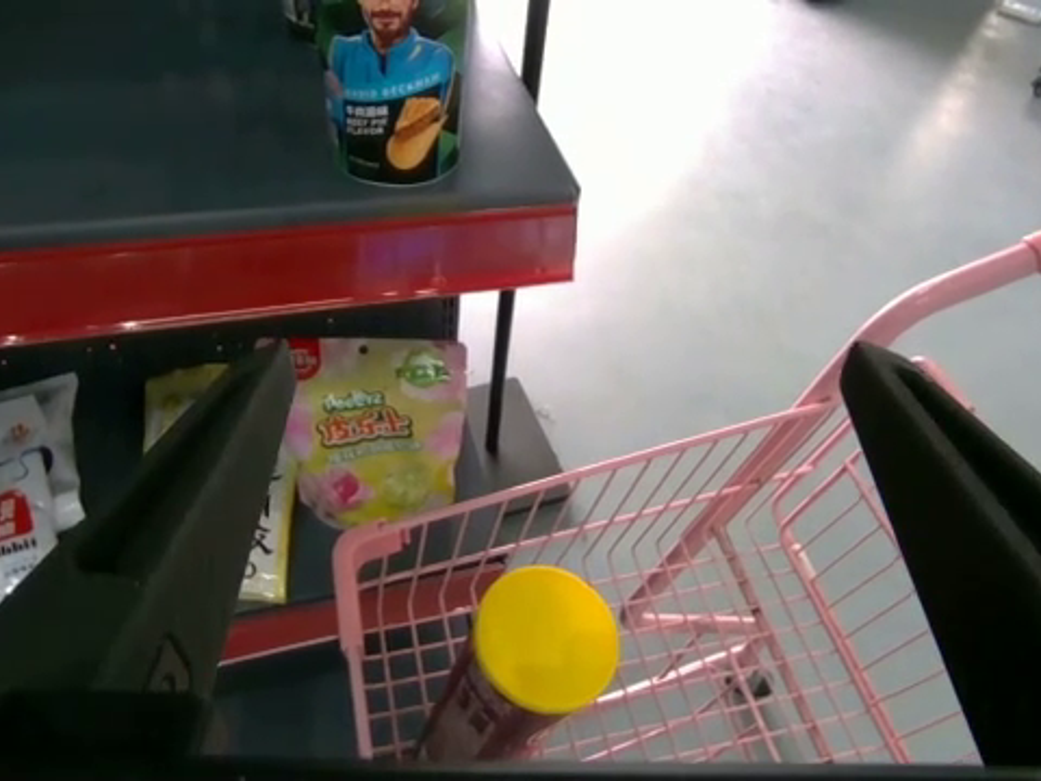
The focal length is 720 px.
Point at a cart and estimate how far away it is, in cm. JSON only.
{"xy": [712, 523], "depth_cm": 61.1}
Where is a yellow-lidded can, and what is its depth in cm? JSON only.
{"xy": [538, 660], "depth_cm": 32.2}
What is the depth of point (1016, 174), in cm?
217.2
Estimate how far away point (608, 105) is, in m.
2.235
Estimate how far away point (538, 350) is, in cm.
160.3
